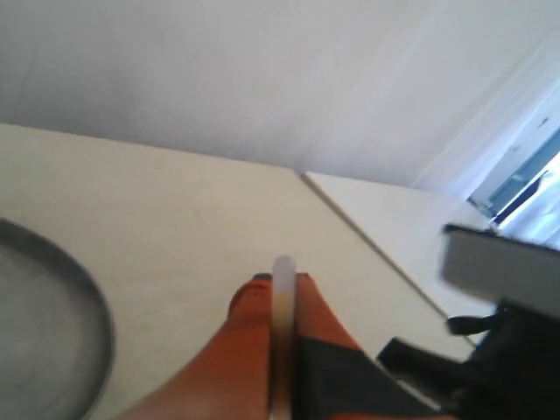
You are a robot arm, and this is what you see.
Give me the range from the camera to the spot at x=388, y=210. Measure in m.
About 1.207 meters
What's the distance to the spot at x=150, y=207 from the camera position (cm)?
About 60.5 centimeters
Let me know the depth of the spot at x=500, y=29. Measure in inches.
About 50.9 inches
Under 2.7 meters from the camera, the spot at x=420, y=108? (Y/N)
Y
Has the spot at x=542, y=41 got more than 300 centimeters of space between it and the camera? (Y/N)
N
